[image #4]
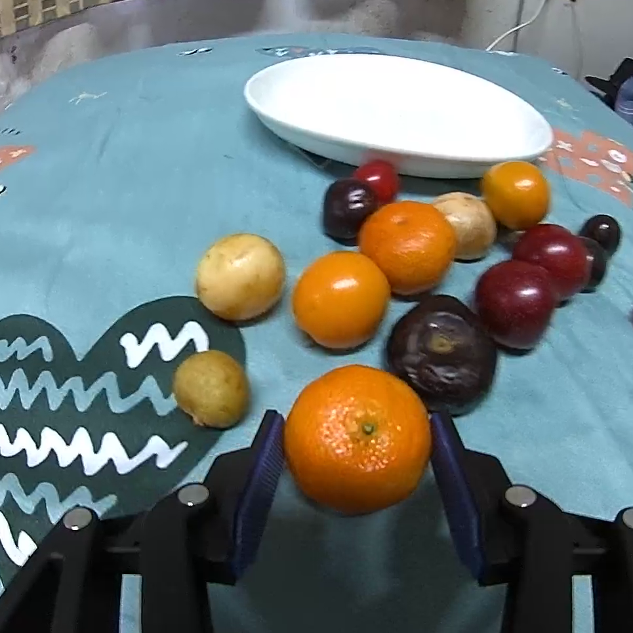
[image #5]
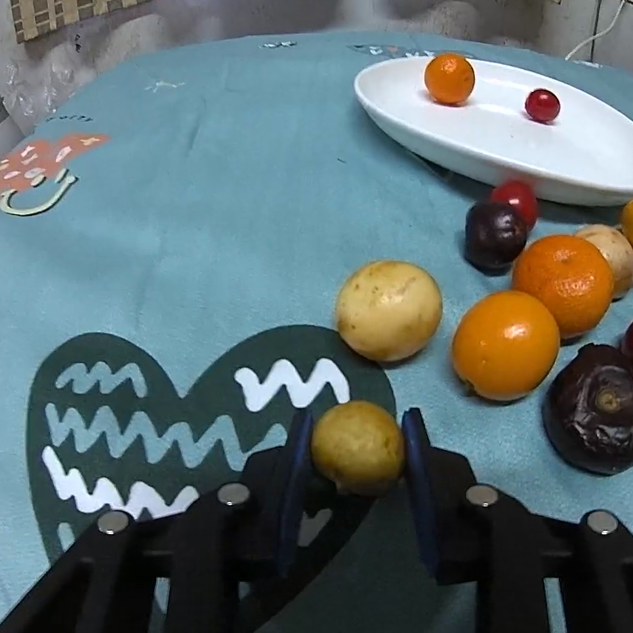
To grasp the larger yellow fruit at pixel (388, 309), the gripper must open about 1.4 inches.
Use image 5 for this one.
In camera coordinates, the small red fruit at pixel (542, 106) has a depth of 11.4 inches.
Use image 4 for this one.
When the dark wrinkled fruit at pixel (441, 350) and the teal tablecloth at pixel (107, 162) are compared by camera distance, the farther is the teal tablecloth.
